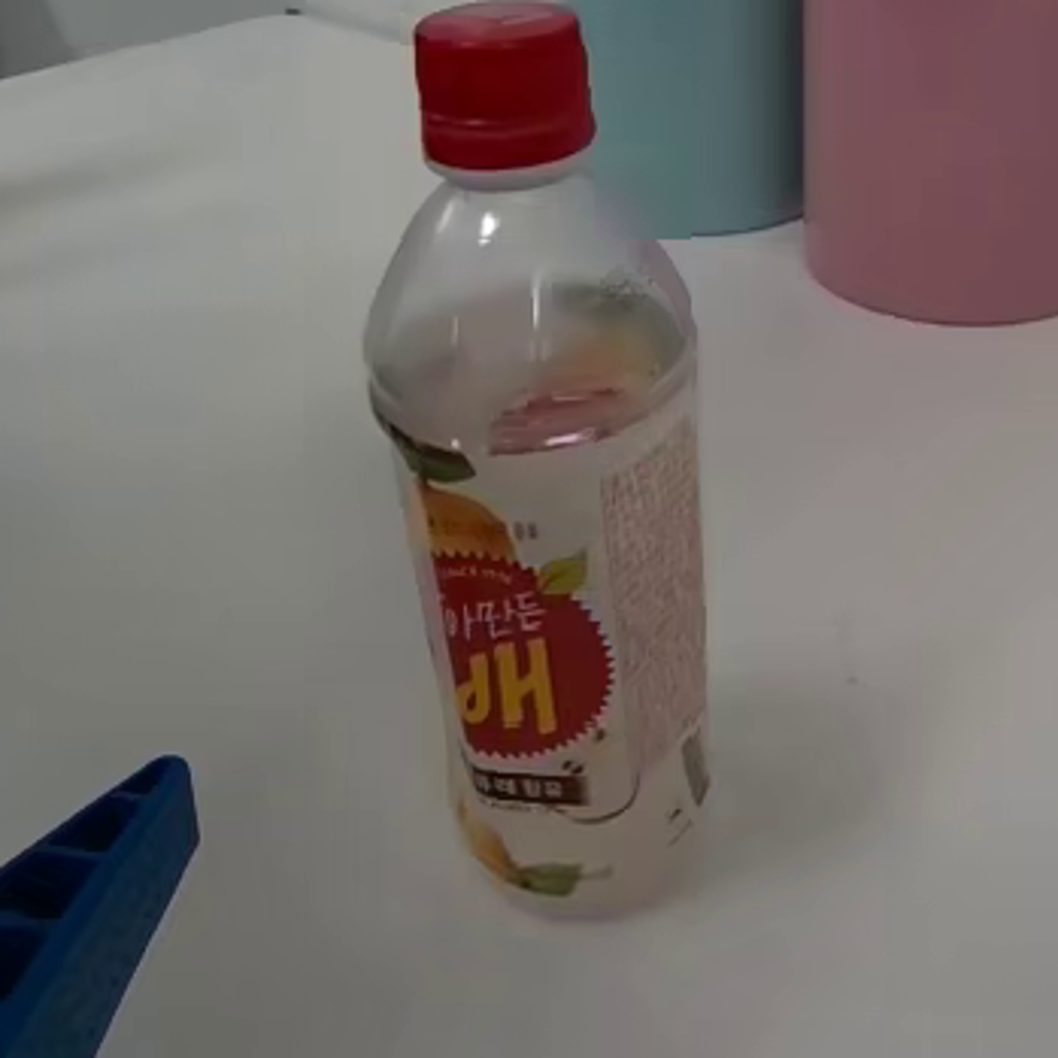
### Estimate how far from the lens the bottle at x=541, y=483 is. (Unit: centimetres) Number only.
22.4

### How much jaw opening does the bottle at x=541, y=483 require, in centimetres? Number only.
6.1

